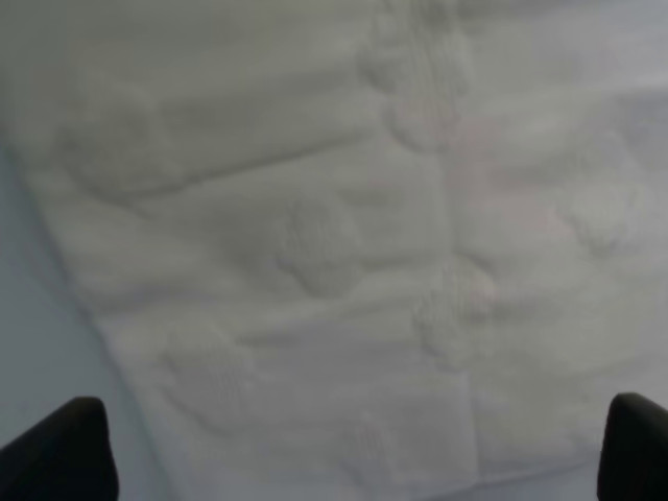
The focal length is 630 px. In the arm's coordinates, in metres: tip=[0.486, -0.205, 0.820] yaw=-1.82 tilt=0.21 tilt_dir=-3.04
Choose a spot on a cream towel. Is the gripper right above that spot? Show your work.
Cream towel: pixel (334, 240)
Going straight down, the gripper lands at: (327, 205)
Error right in the image ≈ 0.002 m
Error up in the image ≈ -0.012 m
Image right, in the arm's axes = (cos(yaw), sin(yaw)) = (cos(-1.82), sin(-1.82)) = (-0.247, -0.969)
Image up, in the arm's axes = (-sin(yaw), cos(yaw)) = (0.969, -0.247)
Move = error right × image right + error up × image up = 0.002 × (-0.247, -0.969) + (-0.012) × (0.969, -0.247) = (-0.012, 0.001) m
New position = tip + move = (0.486, -0.205) + (-0.012, 0.001) = (0.474, -0.204) m
Length of the move = √((-0.012)² + 0.001²) = 0.012 m
Lined up (within 0.02 m)? 0.012 < 0.02, so yes
